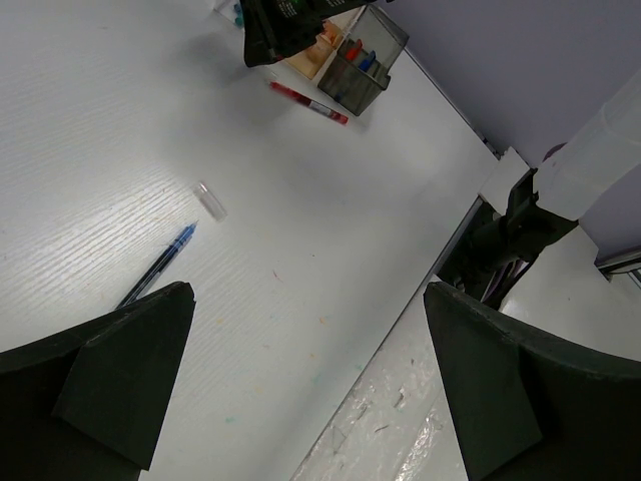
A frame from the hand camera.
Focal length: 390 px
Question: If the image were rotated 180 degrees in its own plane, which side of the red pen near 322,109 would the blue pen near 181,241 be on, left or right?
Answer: Right

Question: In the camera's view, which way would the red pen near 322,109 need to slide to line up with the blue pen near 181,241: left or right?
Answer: Left

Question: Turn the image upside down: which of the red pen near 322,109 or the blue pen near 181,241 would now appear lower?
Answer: The red pen

